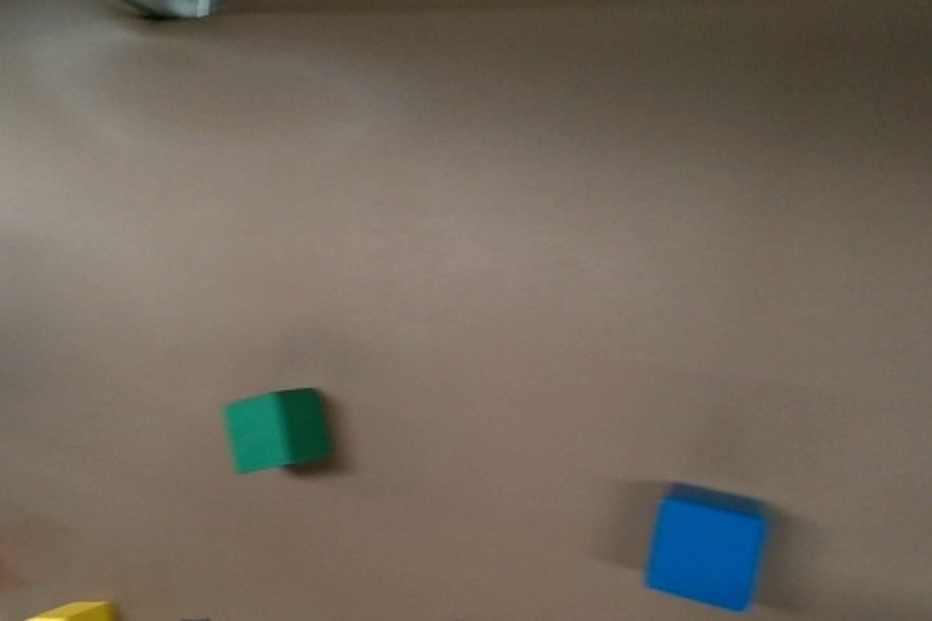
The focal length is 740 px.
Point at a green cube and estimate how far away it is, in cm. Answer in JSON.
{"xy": [275, 430], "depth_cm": 49.0}
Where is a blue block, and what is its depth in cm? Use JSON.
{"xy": [709, 536], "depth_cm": 36.0}
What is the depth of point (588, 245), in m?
0.430
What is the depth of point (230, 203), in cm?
55.4
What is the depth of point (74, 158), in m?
0.632
